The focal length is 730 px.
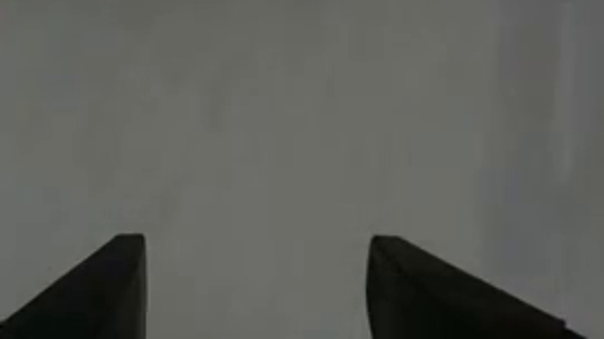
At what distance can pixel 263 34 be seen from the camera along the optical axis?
236 mm

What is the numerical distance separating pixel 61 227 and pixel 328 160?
3.16 inches

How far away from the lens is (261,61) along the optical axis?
0.758ft

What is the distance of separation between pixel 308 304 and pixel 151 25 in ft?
0.342

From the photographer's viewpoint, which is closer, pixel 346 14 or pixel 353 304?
pixel 353 304

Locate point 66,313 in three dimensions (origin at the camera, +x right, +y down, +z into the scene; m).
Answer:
(-0.025, 0.015, 0.075)

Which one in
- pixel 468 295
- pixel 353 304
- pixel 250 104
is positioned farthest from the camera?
pixel 250 104

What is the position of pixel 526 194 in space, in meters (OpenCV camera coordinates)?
(0.063, 0.007, 0.217)

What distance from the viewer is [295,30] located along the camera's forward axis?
23.7 cm

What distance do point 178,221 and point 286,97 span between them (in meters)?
0.052

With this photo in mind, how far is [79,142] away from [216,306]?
0.066 metres

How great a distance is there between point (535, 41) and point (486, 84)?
24 millimetres

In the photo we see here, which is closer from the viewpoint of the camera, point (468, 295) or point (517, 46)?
point (468, 295)

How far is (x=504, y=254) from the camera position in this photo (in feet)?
0.685

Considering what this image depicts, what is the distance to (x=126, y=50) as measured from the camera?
23.0cm

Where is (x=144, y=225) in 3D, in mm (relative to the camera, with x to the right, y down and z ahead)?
(-45, 16, 205)

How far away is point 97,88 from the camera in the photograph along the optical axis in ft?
0.732

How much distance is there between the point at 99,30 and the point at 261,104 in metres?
0.061

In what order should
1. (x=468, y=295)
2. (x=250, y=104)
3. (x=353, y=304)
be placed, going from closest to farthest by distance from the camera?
(x=468, y=295), (x=353, y=304), (x=250, y=104)

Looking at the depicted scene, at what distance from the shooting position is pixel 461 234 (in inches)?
8.29

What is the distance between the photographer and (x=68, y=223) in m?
0.203

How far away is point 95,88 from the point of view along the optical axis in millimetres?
223
